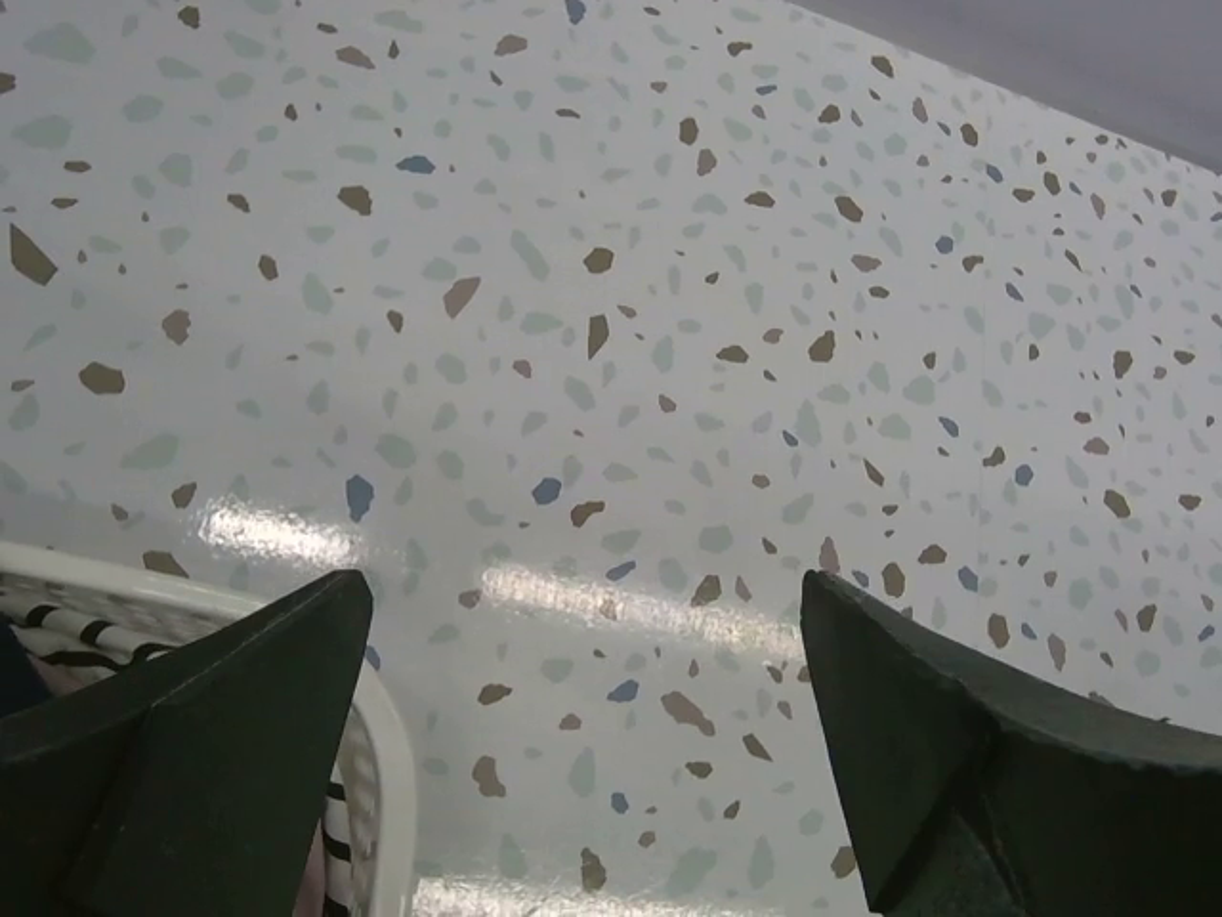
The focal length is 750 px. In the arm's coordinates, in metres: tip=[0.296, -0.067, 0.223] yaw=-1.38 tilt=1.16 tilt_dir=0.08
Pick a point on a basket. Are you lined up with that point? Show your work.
Basket: pixel (159, 610)
Where the gripper would land if it went straight down: (488, 649)
Offset right in the picture ≈ -0.117 m
Offset up in the picture ≈ 0.007 m
Picture right, in the arm's axes = (cos(yaw), sin(yaw)) = (cos(-1.38), sin(-1.38)) = (0.190, -0.982)
Picture up, in the arm's axes = (-sin(yaw), cos(yaw)) = (0.982, 0.190)
Move = offset right × picture right + offset up × picture up = -0.117 × (0.190, -0.982) + 0.007 × (0.982, 0.190) = (-0.015, 0.116) m
Target = tip + move = (0.296, -0.067) + (-0.015, 0.116) = (0.281, 0.049) m
Distance to move = √((-0.015)² + 0.116²) = 0.117 m
Lined up (within 0.02 m)? 0.117 ≥ 0.02, so no
